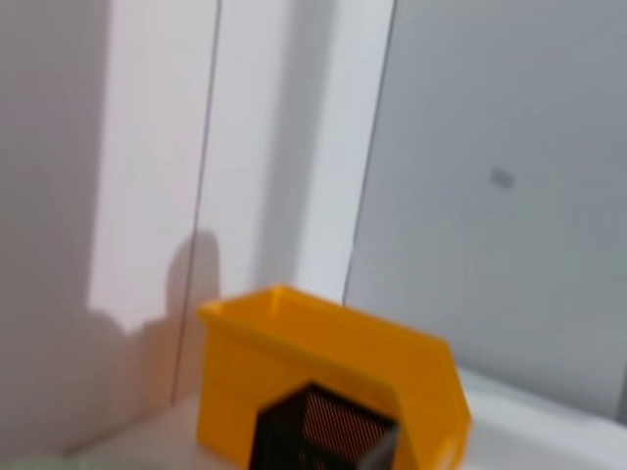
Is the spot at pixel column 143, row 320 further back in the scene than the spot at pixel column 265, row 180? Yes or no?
no
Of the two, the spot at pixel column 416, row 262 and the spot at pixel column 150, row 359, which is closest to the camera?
Should be the spot at pixel column 150, row 359.
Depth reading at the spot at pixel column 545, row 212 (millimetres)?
Looks like 813 millimeters.
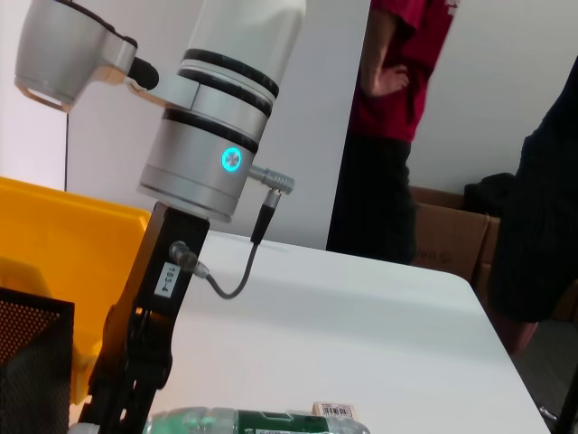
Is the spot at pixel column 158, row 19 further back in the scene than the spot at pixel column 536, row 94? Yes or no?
no
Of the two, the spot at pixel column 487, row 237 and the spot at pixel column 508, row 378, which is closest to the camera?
Should be the spot at pixel column 508, row 378.
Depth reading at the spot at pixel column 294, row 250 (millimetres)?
Looks like 767 millimeters.
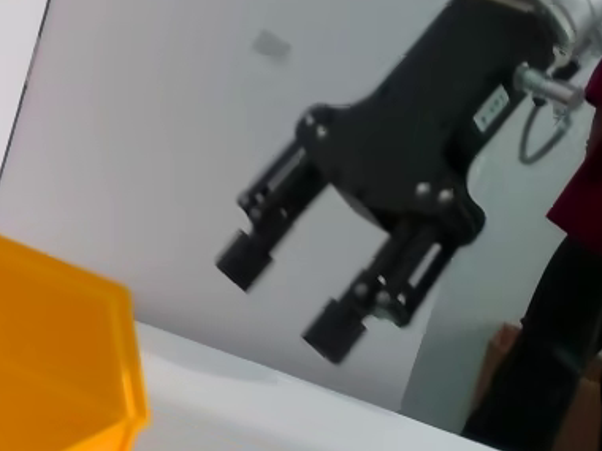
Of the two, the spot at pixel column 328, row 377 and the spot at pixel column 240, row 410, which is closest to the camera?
Should be the spot at pixel column 240, row 410.
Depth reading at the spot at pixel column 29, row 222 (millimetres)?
Looks like 871 millimeters.
